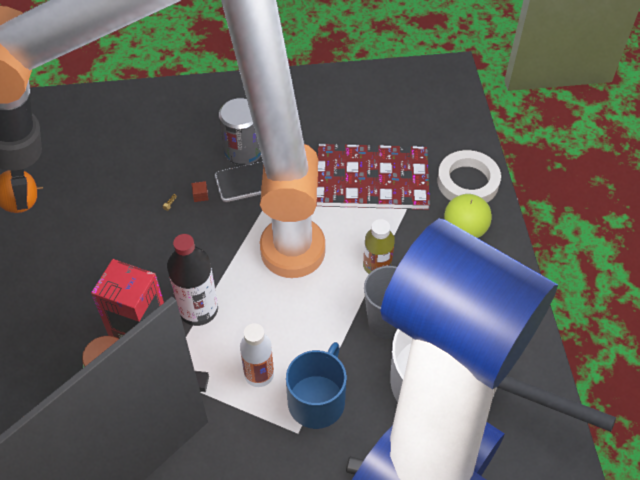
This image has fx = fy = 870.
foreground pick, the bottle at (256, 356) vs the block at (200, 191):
the bottle
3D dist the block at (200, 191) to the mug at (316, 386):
0.4 meters
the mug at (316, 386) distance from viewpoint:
1.4 meters
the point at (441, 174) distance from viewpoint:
1.6 meters
